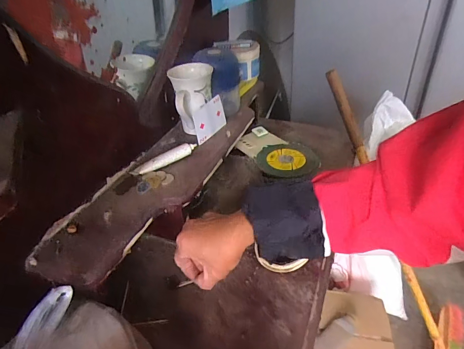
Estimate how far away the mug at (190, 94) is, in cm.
57.1
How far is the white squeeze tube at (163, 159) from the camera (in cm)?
50.6
